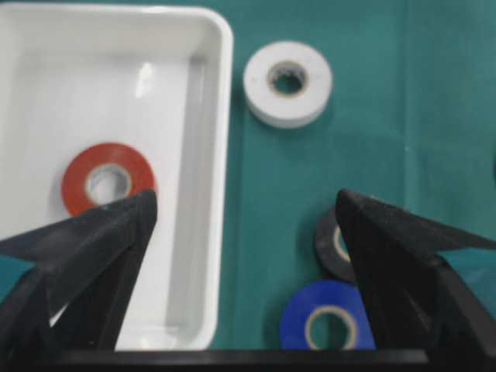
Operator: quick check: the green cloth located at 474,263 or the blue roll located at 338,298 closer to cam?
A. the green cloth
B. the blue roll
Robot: A. the green cloth
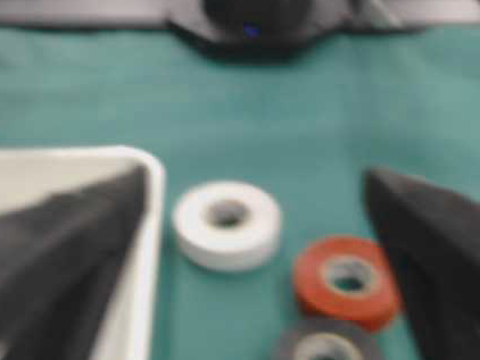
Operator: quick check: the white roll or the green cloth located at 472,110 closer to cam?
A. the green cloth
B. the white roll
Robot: B. the white roll
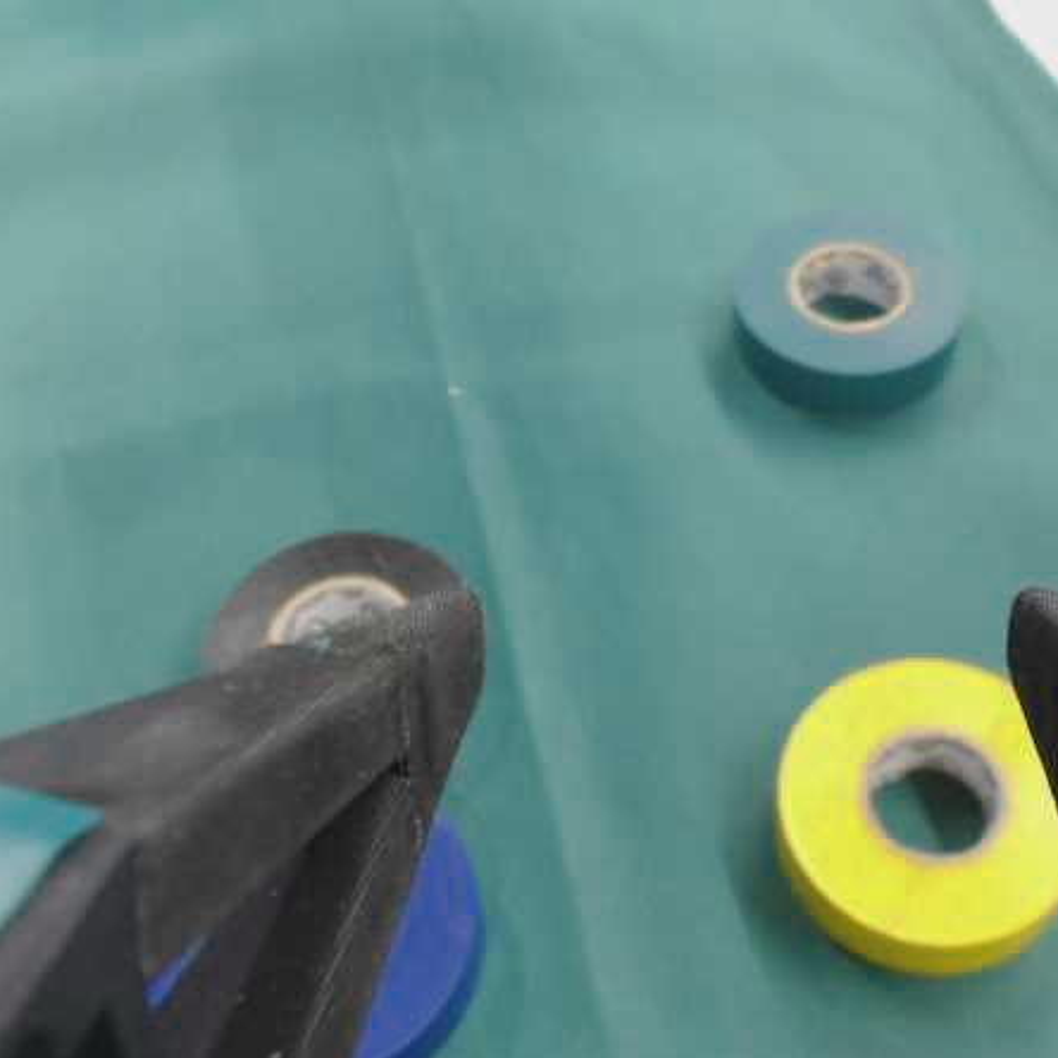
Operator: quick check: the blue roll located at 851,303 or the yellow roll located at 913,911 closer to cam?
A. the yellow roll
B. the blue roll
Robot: A. the yellow roll
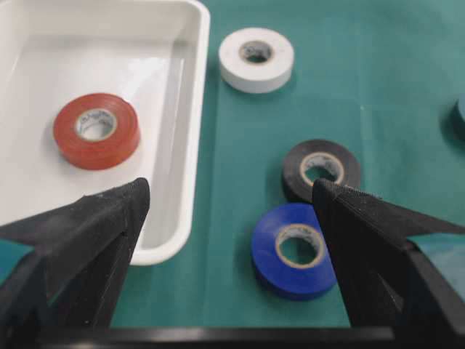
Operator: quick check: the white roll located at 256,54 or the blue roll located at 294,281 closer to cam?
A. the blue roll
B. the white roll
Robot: A. the blue roll
